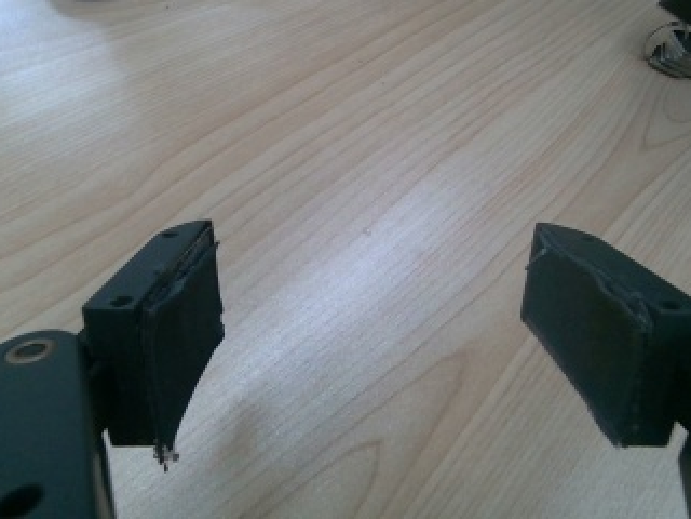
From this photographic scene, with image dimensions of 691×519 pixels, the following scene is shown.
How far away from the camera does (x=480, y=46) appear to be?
24.0 centimetres

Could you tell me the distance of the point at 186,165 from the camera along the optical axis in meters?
0.181

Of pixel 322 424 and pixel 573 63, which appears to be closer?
pixel 322 424

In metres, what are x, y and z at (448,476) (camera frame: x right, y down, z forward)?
(0.029, 0.061, 0.132)

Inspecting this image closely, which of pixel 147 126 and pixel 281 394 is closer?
pixel 281 394

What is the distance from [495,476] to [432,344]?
4.2 cm

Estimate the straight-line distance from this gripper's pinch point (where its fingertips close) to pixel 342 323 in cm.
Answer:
5.2

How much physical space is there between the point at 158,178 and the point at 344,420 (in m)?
0.112

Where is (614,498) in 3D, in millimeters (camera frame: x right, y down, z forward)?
(77, 68, 133)

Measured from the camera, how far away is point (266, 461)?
5.09 inches

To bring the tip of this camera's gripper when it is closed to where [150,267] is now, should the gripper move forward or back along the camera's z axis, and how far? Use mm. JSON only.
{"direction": "back", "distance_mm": 25}

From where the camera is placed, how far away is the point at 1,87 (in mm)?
193

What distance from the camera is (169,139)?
7.36 inches

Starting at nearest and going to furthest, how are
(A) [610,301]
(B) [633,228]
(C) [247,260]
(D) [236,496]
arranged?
(A) [610,301]
(D) [236,496]
(C) [247,260]
(B) [633,228]

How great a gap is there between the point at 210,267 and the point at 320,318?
61 millimetres

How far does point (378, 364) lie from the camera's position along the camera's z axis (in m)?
0.147

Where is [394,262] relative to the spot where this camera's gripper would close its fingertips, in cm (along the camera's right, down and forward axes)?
(1.3, 0.6, 5.9)

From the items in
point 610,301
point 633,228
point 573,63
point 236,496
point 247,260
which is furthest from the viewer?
point 573,63

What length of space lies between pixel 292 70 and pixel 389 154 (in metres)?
0.065

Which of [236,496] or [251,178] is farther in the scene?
[251,178]

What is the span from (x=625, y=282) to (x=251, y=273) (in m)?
0.113

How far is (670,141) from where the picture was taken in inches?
8.50

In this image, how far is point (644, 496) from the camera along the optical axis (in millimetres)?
134

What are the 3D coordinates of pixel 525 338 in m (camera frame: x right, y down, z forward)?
(0.060, 0.026, 0.157)

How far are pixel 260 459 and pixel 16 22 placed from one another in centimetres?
22.7

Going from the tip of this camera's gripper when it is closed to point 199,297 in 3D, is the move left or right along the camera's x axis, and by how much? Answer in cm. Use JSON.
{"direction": "left", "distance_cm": 3.3}

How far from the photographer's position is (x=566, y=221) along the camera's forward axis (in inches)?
7.28
